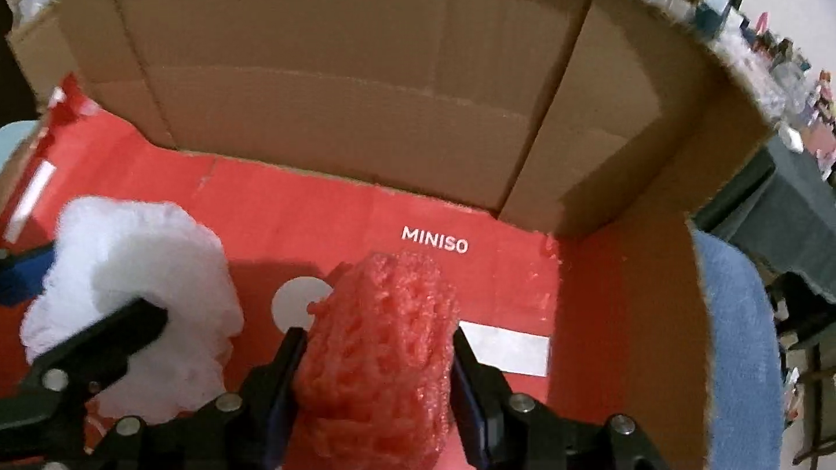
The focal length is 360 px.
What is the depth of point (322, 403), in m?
0.08
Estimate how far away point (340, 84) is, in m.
0.14
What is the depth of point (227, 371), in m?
0.14
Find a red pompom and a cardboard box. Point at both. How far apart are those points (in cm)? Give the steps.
Red pompom: pixel (373, 373), depth ≈ 8.4 cm
Cardboard box: pixel (460, 70), depth ≈ 12.2 cm
Gap across the image ≈ 10.4 cm
Depth gap = 12.2 − 8.4 = 3.8 cm
Distance = √(gap across the image² + depth gap²) = √(10.4² + 3.8²) = 11.1 cm
